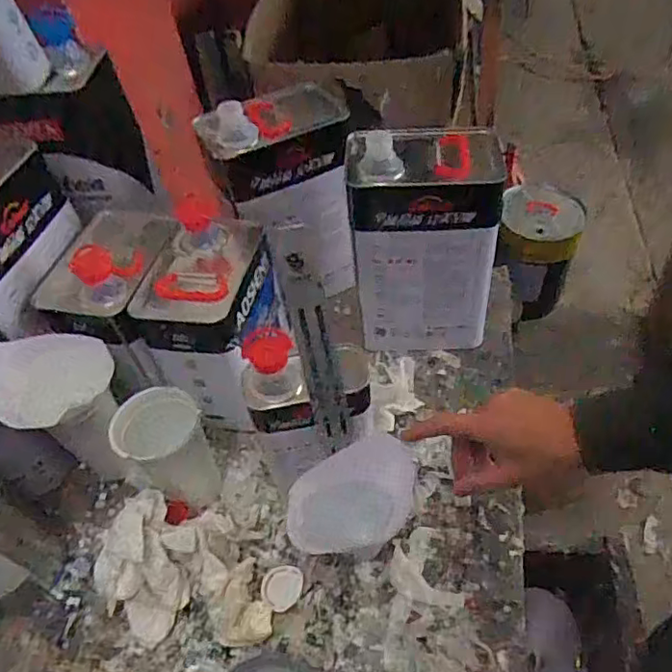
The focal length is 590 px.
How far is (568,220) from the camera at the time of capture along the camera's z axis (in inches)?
67.26

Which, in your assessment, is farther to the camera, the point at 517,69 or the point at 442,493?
the point at 517,69

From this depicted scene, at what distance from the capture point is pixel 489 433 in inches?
18.65

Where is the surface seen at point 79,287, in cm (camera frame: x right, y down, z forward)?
(-26.1, -4.8, 64.1)

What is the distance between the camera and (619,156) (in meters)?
2.51

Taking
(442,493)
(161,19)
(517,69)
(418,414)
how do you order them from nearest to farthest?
(442,493), (418,414), (161,19), (517,69)

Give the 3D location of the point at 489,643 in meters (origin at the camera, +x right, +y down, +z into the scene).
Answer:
(0.149, 0.296, 0.536)

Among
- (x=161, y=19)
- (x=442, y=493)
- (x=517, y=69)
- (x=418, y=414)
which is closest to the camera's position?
(x=442, y=493)

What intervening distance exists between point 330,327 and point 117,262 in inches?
12.12

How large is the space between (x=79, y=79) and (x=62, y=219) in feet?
0.51

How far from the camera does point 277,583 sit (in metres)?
0.58

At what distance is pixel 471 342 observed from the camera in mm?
774

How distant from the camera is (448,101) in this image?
1.08 meters

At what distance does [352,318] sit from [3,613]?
542mm

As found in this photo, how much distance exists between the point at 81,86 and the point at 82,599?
553 millimetres

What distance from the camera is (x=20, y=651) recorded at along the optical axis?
0.59 metres

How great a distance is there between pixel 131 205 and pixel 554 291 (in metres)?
1.41

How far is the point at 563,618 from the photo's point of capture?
0.68 meters

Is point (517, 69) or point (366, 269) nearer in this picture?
point (366, 269)

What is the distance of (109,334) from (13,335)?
88mm

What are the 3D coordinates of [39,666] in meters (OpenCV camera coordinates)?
(-0.284, 0.321, 0.579)

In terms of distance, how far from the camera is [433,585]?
578mm
